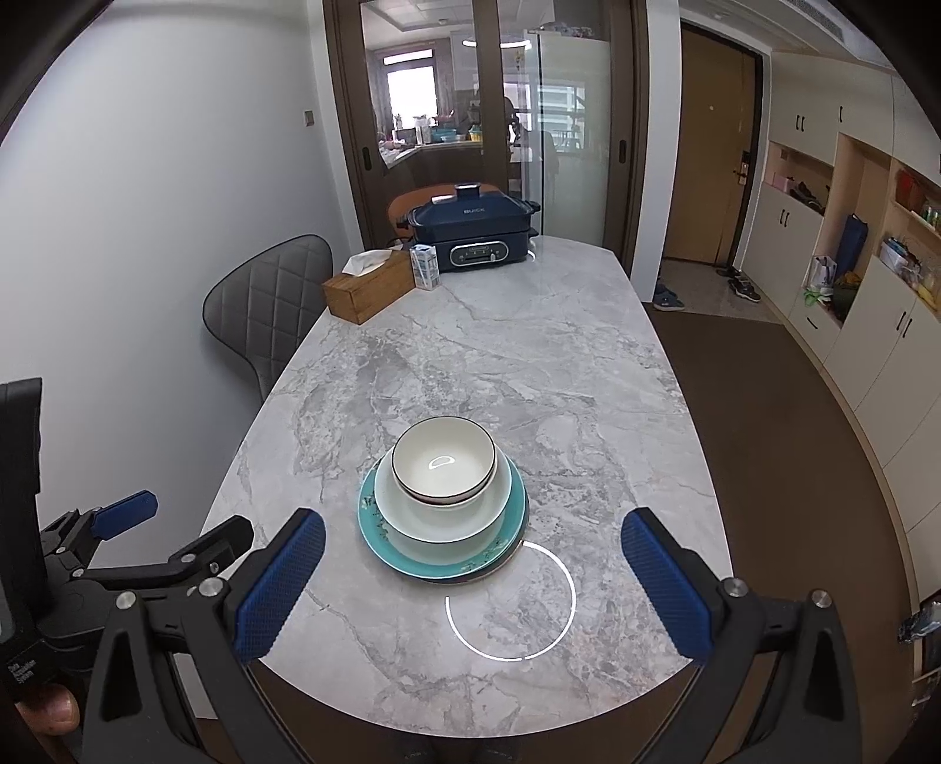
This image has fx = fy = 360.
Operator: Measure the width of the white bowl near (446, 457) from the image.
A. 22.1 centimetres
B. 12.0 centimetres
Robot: B.
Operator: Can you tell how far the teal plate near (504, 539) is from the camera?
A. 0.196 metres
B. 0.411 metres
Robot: B.
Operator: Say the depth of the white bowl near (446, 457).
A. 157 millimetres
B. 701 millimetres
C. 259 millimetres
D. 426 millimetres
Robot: D.
